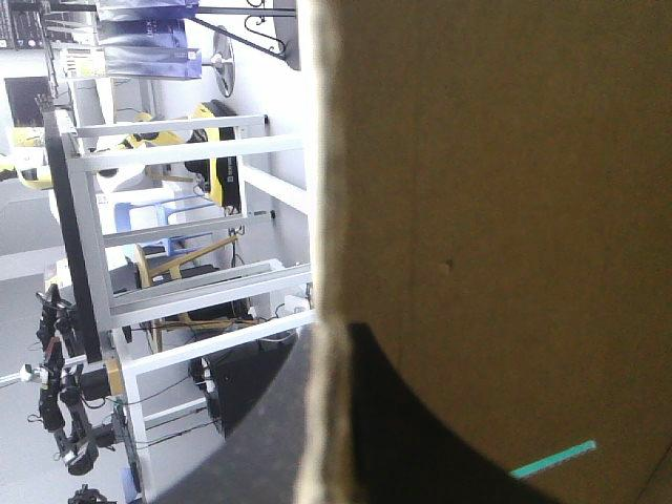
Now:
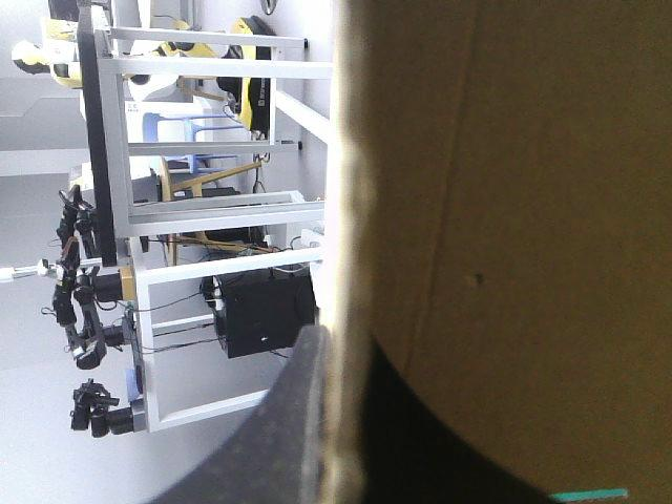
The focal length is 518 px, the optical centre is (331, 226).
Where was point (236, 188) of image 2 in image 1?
[215, 265]
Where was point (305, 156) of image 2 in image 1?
[279, 224]
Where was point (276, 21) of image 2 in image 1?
[235, 102]
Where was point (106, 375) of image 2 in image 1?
[100, 478]
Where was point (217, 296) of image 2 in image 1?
[207, 377]
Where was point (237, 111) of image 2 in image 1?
[207, 190]
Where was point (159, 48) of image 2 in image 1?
[124, 141]
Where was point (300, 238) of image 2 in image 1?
[284, 305]
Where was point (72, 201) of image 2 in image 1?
[51, 300]
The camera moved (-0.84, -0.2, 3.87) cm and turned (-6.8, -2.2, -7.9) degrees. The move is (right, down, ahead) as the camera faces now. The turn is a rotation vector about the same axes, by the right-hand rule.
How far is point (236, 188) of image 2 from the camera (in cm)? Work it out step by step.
Match in image 1: (215, 265)
Lens distortion: small
Corrected for the turn = (215, 265) rotated by (6.8, 2.2, 7.9) degrees = (236, 189)
Parallax in y = 189 - 188 = 1 px, too small to triangulate
Depth by eye: about 420.1 cm
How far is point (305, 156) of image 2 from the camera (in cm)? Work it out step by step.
Match in image 1: (279, 224)
Lens distortion: small
Corrected for the turn = (279, 224) rotated by (6.8, 2.2, 7.9) degrees = (304, 157)
Parallax in x = 304 - 305 = -1 px, too small to triangulate
Depth by eye: about 279.4 cm
